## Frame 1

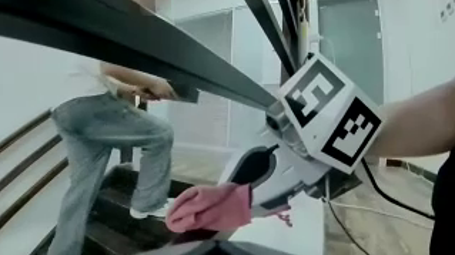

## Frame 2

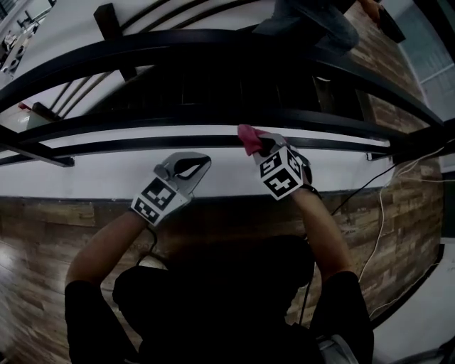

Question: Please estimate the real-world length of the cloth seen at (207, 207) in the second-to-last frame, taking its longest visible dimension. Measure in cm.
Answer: ~8.4 cm

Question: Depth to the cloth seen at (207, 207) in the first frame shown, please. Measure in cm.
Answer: ~20.7 cm

